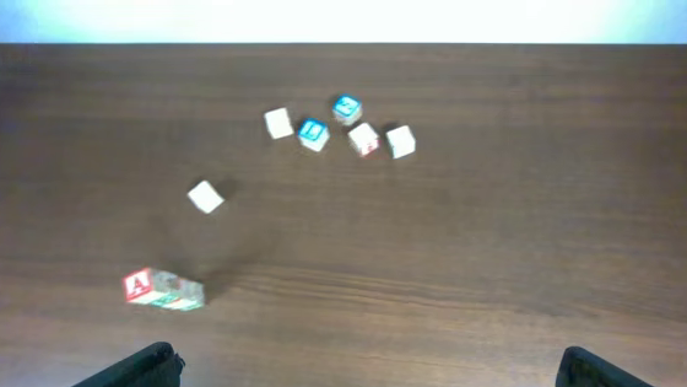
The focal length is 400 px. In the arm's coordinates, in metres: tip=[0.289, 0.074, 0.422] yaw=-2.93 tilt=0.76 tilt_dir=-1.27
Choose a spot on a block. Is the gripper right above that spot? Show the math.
Block: at (155, 288)
Where the gripper would land: (394, 357)
Offset right in the picture ≈ -0.261 m
Offset up in the picture ≈ 0.070 m
Picture right, in the arm's axes = (cos(yaw), sin(yaw)) = (cos(-2.93), sin(-2.93)) = (-0.978, -0.210)
Picture up, in the arm's axes = (-sin(yaw), cos(yaw)) = (0.210, -0.978)
Move = offset right × picture right + offset up × picture up = -0.261 × (-0.978, -0.210) + 0.070 × (0.210, -0.978) = (0.270, -0.014) m
Target = tip + move = (0.289, 0.074) + (0.270, -0.014) = (0.559, 0.060) m
Length of the move = √(0.270² + (-0.014)²) = 0.270 m
Lined up (within 0.02 m)? 0.270 ≥ 0.02, so no
